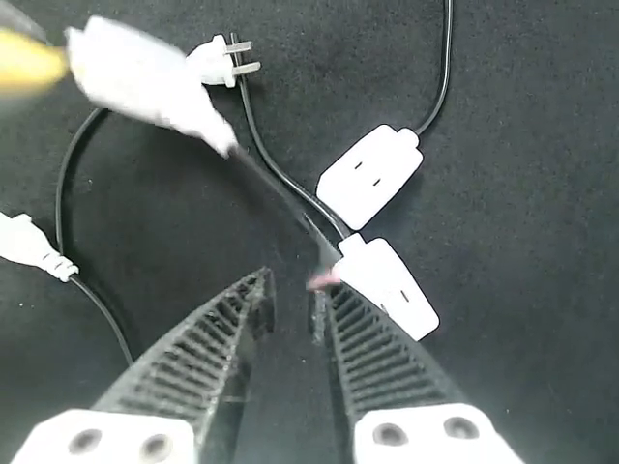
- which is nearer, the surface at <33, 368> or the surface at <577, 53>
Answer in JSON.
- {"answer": "surface at <33, 368>"}
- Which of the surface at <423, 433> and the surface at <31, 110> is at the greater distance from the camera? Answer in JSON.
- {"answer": "surface at <31, 110>"}
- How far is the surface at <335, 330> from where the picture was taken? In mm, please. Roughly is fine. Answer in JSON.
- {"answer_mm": 107}
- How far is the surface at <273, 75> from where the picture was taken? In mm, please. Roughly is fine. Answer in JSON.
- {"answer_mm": 235}
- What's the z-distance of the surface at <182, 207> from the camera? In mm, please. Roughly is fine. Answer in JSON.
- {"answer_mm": 220}
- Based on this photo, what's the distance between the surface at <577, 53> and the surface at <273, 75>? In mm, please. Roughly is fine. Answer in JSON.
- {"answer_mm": 169}
